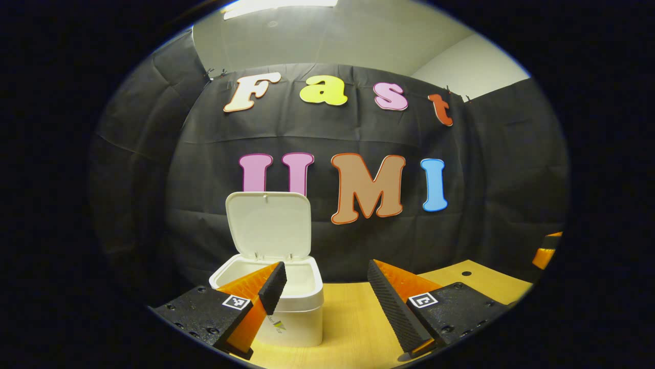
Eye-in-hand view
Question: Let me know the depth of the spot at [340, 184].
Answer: Looks like 22.8in.

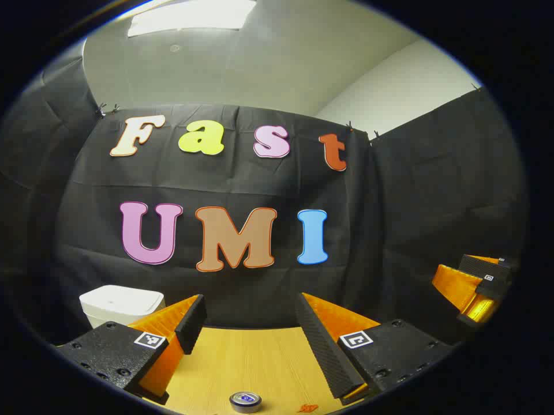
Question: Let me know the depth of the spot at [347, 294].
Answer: Looks like 29.1in.

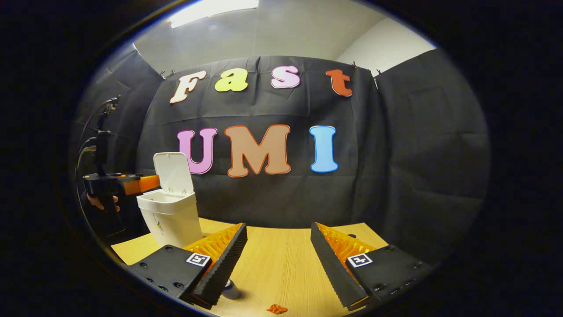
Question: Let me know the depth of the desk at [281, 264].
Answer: Looks like 15.6in.

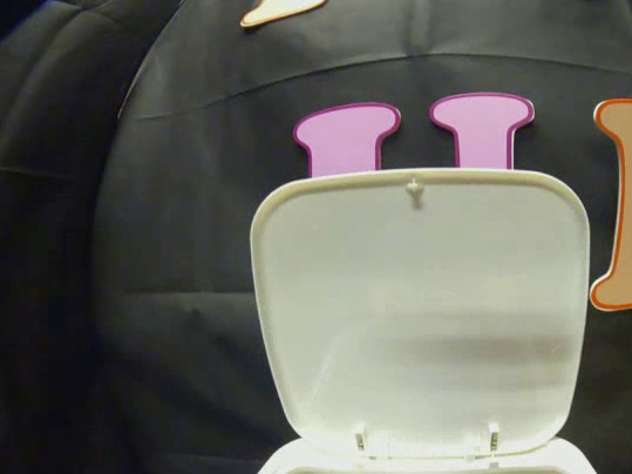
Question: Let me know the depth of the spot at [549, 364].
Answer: Looks like 6.3in.

